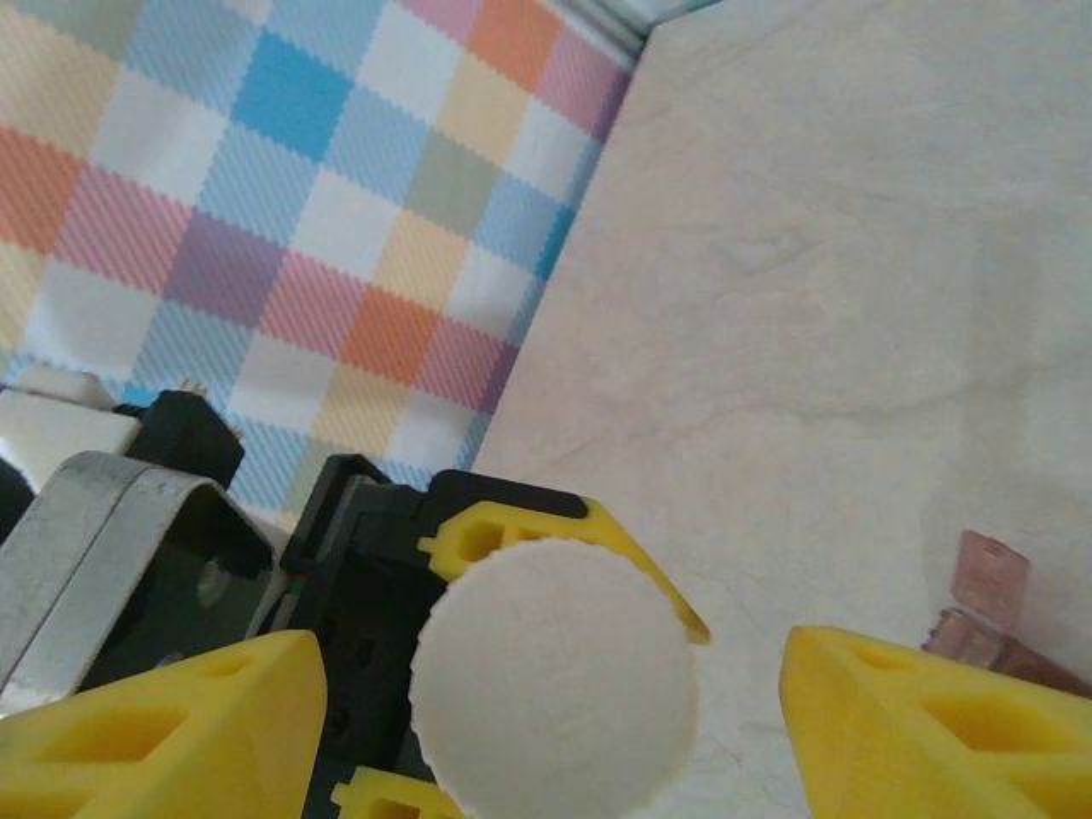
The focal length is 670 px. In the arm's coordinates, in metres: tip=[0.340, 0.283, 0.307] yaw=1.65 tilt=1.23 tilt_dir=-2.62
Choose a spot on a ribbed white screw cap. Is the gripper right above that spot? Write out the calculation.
Ribbed white screw cap: pixel (555, 674)
Where the gripper would land: (548, 664)
Gap right in the image ≈ 0.002 m
Gap up in the image ≈ -0.002 m
Image right, in the arm's axes = (cos(yaw), sin(yaw)) = (cos(1.65), sin(1.65)) = (-0.079, 0.997)
Image up, in the arm's axes = (-sin(yaw), cos(yaw)) = (-0.997, -0.079)
Move = gap right * image right + gap up * image up = 0.002 * (-0.079, 0.997) + (-0.002) * (-0.997, -0.079) = (0.002, 0.002) m
Target = tip + move = (0.340, 0.283) + (0.002, 0.002) = (0.342, 0.285) m
Length of the move = sqrt(0.002^2 + 0.002^2) = 0.003 m
Lined up (within 0.02 m)? 0.003 < 0.02, so yes
